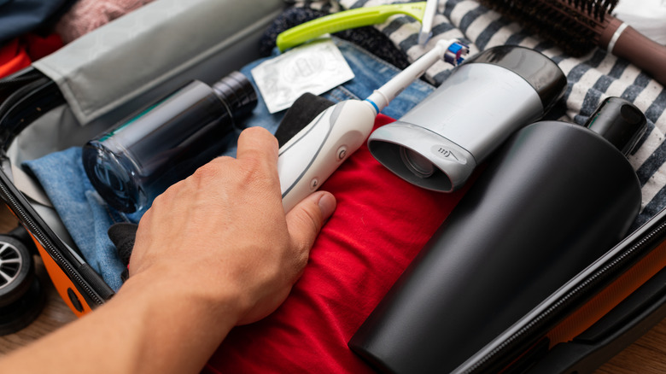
Distance of the electric toothbrush at (346, 129) from the lens in mm?
=> 469mm
